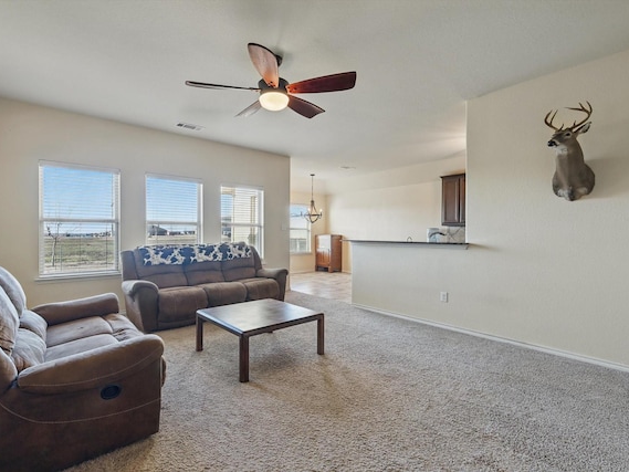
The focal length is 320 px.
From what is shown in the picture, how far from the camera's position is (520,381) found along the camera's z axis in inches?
101

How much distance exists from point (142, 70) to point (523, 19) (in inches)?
126

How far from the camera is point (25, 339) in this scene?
183cm

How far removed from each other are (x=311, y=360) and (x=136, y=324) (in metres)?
2.23

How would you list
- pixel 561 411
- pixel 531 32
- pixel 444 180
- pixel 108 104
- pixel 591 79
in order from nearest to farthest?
pixel 561 411
pixel 531 32
pixel 591 79
pixel 108 104
pixel 444 180

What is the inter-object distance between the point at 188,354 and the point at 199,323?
0.29m

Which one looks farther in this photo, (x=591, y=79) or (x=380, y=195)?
(x=380, y=195)

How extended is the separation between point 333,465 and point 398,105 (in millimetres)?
3687

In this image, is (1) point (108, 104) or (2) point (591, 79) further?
(1) point (108, 104)

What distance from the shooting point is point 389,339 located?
11.5ft

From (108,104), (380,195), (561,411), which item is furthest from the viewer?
(380,195)

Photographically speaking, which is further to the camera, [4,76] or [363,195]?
[363,195]

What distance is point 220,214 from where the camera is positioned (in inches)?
219

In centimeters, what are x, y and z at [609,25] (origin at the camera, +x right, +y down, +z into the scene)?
(218, -156, 247)

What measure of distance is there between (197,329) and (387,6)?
3100 mm

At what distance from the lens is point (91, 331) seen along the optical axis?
2266 millimetres

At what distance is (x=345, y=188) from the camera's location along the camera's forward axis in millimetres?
9141

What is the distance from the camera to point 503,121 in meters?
3.52

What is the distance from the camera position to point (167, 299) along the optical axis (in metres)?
3.63

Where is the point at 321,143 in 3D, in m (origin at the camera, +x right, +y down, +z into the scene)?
(0.10, -1.58, 5.46)

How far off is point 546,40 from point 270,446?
353 cm

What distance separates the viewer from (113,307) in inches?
110

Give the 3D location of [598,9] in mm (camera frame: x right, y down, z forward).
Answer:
(1946, -1558, 2283)
